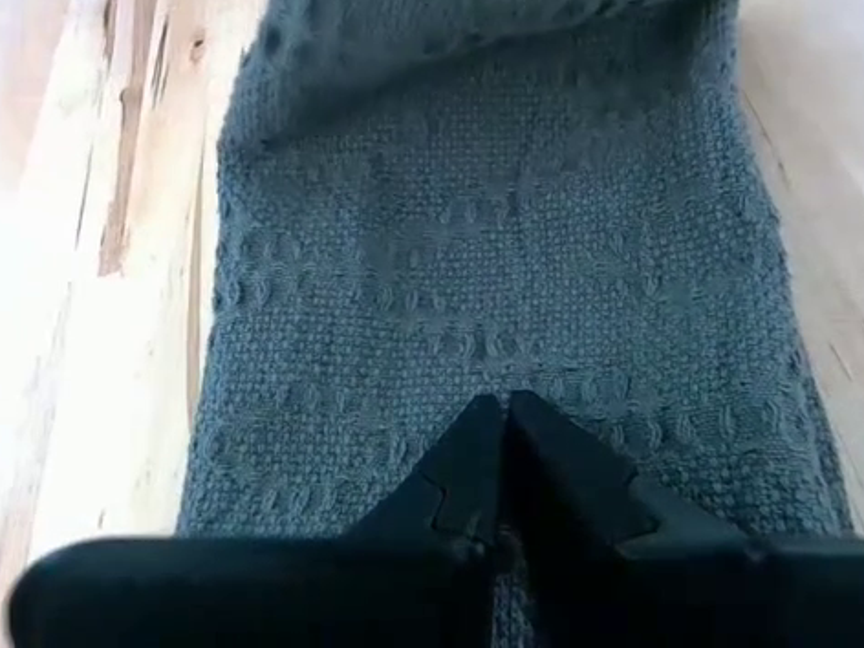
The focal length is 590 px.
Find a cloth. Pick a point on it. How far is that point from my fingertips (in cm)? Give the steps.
Where the fingertips would meet: at (511, 427), depth ≈ 11.0 cm
Cloth: at (498, 220), depth ≈ 12.9 cm
Forward = object depth - fingertip depth = 12.9 - 11.0 = 1.9 cm
Right of the fingertips ≈ -0.1 cm
Down from the fingertips ≈ -4.2 cm
Total distance = √(forward² + right² + down²) = √(1.9² + (-0.1)² + (-4.2)²) = 4.6 cm
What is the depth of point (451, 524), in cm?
6.0
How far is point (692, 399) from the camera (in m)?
0.105
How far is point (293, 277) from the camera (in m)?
0.128
